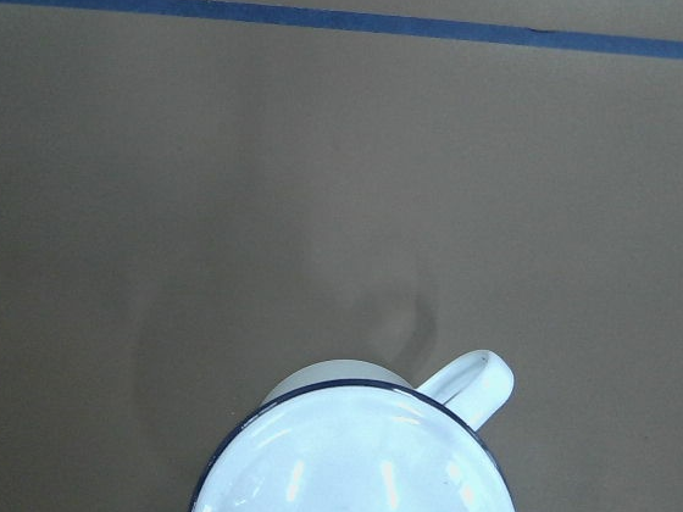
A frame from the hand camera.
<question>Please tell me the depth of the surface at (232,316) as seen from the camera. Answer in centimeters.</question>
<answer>approximately 28.2 cm</answer>
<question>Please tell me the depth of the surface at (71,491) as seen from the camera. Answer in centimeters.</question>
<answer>approximately 27.8 cm</answer>
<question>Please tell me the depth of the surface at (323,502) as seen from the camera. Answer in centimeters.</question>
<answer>approximately 17.2 cm</answer>
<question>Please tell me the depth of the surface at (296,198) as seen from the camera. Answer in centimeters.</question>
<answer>approximately 28.4 cm</answer>
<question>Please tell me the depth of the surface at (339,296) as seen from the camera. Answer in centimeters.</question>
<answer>approximately 28.3 cm</answer>
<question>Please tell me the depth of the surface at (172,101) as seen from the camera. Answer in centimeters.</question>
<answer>approximately 28.4 cm</answer>
